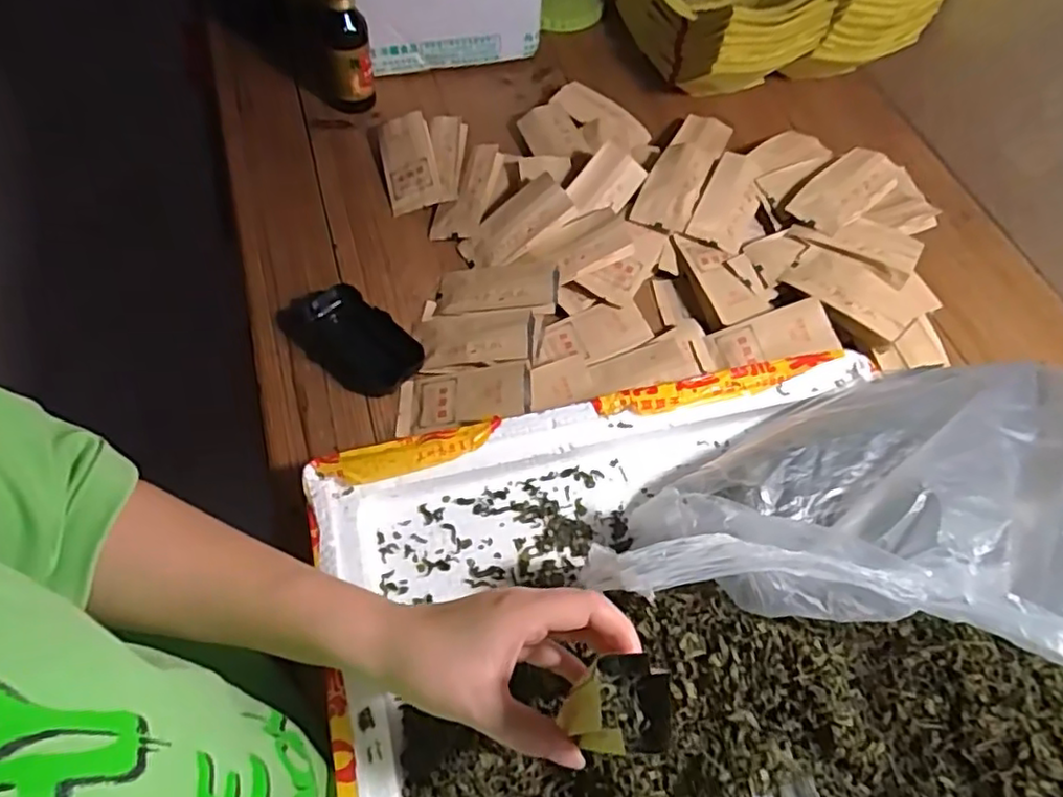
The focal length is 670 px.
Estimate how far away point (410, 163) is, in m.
0.669
